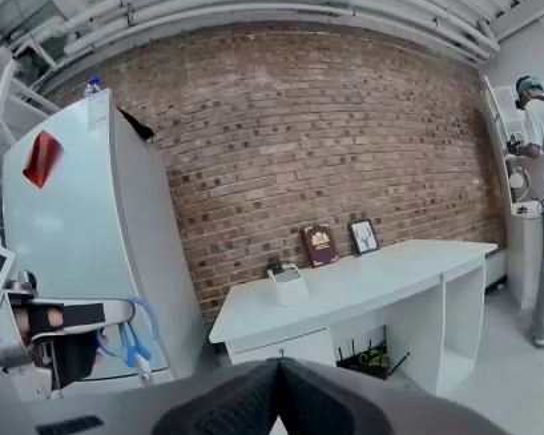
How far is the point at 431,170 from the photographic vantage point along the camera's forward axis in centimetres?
133.5

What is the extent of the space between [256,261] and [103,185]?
82.0 centimetres

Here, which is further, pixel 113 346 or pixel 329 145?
pixel 329 145

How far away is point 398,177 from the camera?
4.203 feet

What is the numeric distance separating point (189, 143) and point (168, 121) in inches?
8.35

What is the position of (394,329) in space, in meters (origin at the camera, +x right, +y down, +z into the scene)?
(0.745, 0.646, 0.962)

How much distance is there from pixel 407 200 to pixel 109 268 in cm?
163.6

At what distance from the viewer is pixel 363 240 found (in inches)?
45.21

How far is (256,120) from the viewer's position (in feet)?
3.928

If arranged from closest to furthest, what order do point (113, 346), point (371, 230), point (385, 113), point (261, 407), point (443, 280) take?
point (261, 407)
point (113, 346)
point (443, 280)
point (371, 230)
point (385, 113)

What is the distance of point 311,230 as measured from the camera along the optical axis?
1.104 meters

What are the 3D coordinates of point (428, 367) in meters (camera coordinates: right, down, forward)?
(0.794, 0.710, 0.653)

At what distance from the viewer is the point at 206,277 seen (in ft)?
3.511

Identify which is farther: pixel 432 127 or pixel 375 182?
pixel 432 127

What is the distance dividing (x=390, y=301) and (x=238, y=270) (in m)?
0.799

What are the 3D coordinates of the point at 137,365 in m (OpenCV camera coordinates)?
(-0.157, 0.159, 0.164)

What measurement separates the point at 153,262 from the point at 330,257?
85.7 cm

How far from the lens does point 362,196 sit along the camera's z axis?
1228mm

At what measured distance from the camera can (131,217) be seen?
1.766 feet

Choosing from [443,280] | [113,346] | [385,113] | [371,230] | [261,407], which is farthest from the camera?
[385,113]

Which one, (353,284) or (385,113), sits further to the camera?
(385,113)

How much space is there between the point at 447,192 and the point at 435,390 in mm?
1451

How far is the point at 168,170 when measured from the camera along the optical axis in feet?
3.644
